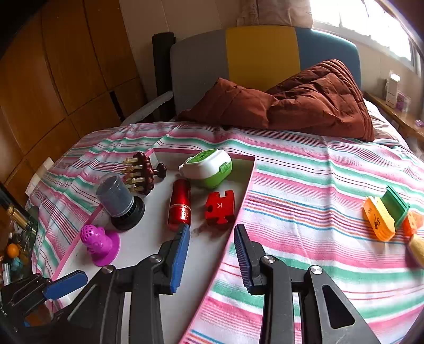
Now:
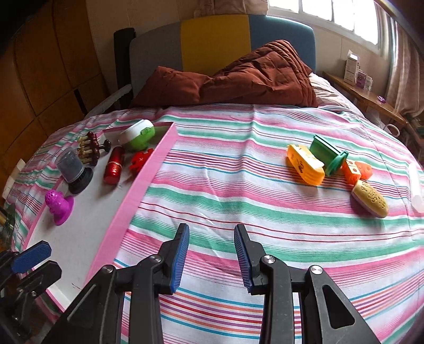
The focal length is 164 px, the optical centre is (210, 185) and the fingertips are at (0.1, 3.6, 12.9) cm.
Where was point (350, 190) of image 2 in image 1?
[406, 243]
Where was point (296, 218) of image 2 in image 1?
[369, 278]
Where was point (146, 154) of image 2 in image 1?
[226, 200]
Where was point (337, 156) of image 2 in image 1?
[404, 212]
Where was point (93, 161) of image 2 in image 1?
[146, 190]
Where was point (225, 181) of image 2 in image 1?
[315, 239]
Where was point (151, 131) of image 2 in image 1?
[229, 167]
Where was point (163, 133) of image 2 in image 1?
[245, 170]
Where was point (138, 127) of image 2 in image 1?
[215, 161]
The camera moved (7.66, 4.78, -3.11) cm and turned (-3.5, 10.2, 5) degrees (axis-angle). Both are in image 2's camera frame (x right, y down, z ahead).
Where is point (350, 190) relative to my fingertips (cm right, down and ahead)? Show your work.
In image 1: (406, 243)
Lens distortion: too large to triangulate
Estimated depth ~ 17.6 cm
Right of the camera ~ 20.8 cm
Down from the camera ~ 0.8 cm
From the fingertips = (right, down, depth) - fingertips = (20.8, 0.8, 17.6) - (0.1, 3.6, 12.9) = (20.7, -2.8, 4.7) cm
Would the fingertips close on that exact spot? no
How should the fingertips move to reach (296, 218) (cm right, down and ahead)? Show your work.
In image 1: (369, 278)
Lens distortion: too large to triangulate
Estimated depth ~ 16.2 cm
Right of the camera ~ 9.5 cm
Down from the camera ~ 3.8 cm
From the fingertips = (right, down, depth) - fingertips = (9.5, 3.8, 16.2) - (0.1, 3.6, 12.9) = (9.4, 0.2, 3.3) cm
Would the fingertips close on that exact spot? no
